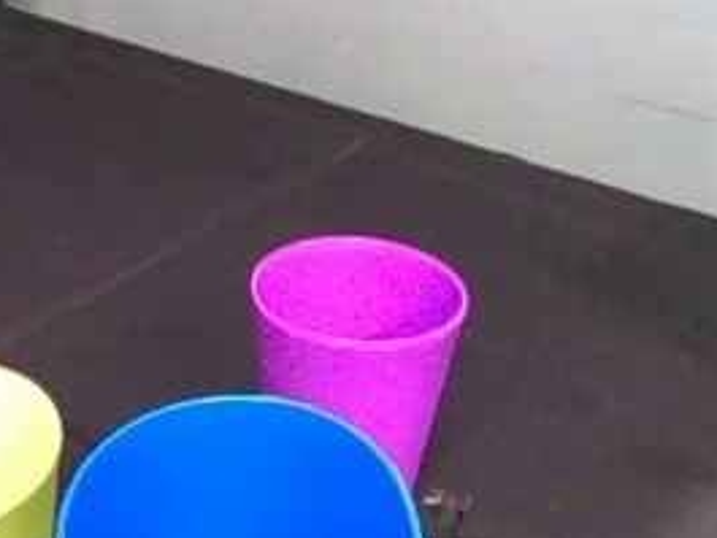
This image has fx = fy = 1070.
distant one of the purple cup, the point at [33, 198]:
point at [33, 198]
distance camera to the point at [328, 160] (cm):
60.7
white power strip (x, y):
not in frame
